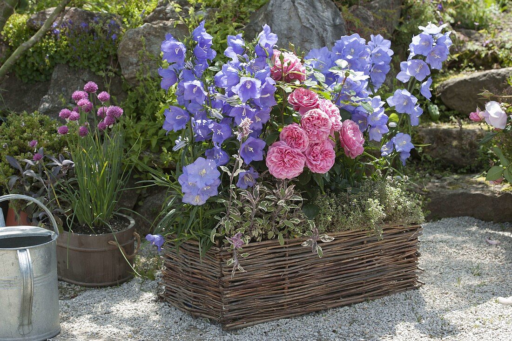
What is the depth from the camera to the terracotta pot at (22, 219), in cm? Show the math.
Edges: (6, 222), (29, 222)
Physical size across the view: about 15.8 cm
Apparent size = 29 - 6 = 23 px
Focal length: about 530 px
Depth = focal length * physical size / apparent size = 530 * 15.8 / 23 = 364.1 cm
